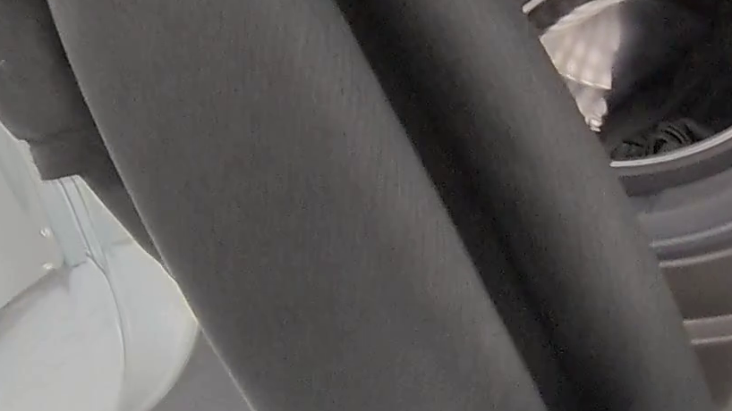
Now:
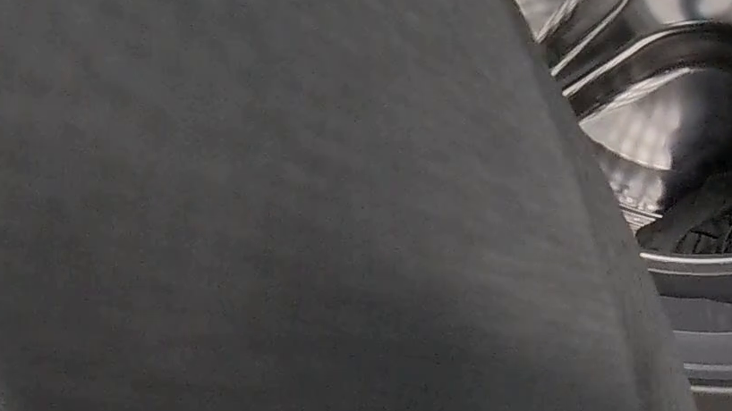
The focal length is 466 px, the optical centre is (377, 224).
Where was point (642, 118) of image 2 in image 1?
[586, 40]
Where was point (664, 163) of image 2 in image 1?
[606, 83]
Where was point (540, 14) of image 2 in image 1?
out of view
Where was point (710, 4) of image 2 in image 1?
out of view
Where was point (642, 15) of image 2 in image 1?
out of view
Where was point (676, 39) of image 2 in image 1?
out of view
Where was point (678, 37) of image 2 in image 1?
out of view
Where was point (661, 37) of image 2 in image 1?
out of view
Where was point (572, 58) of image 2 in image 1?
out of view
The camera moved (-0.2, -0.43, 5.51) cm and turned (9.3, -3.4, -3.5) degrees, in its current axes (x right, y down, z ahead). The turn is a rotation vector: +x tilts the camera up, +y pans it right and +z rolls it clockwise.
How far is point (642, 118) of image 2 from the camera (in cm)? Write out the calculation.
Same point in image 1: (586, 40)
Lens distortion: too large to triangulate
Depth by eye ≈ 41.6 cm
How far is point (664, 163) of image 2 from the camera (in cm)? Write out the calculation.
Same point in image 1: (606, 83)
Lens distortion: too large to triangulate
Depth by eye ≈ 42.3 cm
